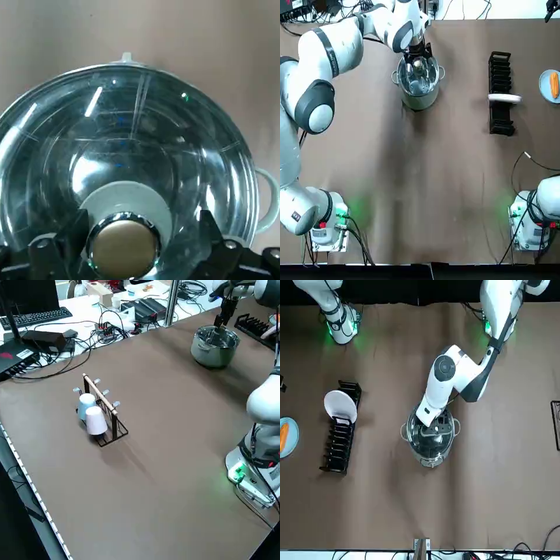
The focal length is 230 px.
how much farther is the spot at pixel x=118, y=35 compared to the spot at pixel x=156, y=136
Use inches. 3.2 inches farther.
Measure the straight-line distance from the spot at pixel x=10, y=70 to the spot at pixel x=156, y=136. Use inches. About 8.6 inches, straight-line.
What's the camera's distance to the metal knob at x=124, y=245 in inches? Roughly 5.2 inches from the viewpoint.
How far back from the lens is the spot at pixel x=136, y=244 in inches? Somewhere near 5.2 inches.
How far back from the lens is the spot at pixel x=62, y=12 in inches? 12.0 inches.
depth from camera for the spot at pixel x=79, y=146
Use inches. 8.8 inches.
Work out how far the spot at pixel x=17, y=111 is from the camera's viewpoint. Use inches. It's roughly 7.1 inches from the lens.
